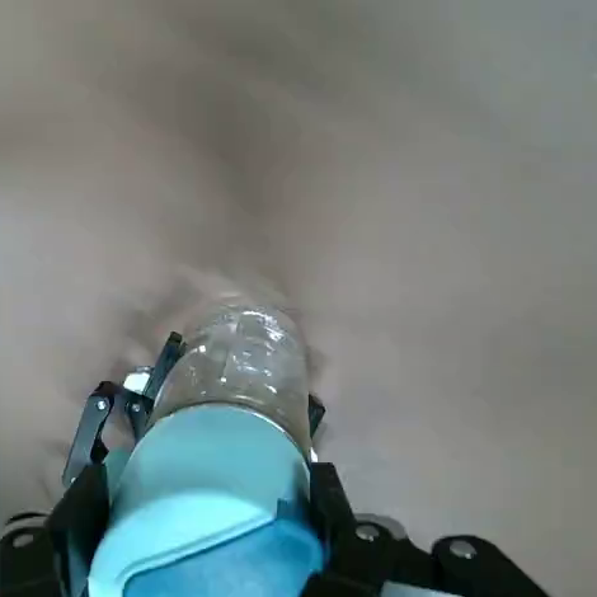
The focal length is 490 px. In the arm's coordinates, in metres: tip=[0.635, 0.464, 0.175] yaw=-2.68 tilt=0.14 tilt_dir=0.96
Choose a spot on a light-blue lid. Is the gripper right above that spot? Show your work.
Light-blue lid: at (210, 508)
Spot straight below the gripper: (210, 479)
Offset right in the picture ≈ 0.006 m
Offset up in the picture ≈ 0.012 m, after correcting for the viewing angle (in raw pixels, the point is below the landing spot)
Picture right, in the arm's axes = (cos(yaw), sin(yaw)) = (cos(-2.68), sin(-2.68)) = (-0.895, -0.445)
Picture up, in the arm's axes = (-sin(yaw), cos(yaw)) = (0.445, -0.895)
Move = offset right × picture right + offset up × picture up = 0.006 × (-0.895, -0.445) + 0.012 × (0.445, -0.895) = (0.000, -0.013) m
Goal = tip + move = (0.635, 0.464) + (0.000, -0.013) = (0.635, 0.451) m
Length of the move = √(0.000² + (-0.013)²) = 0.013 m
Lined up (within 0.02 m)? 0.013 < 0.02, so yes
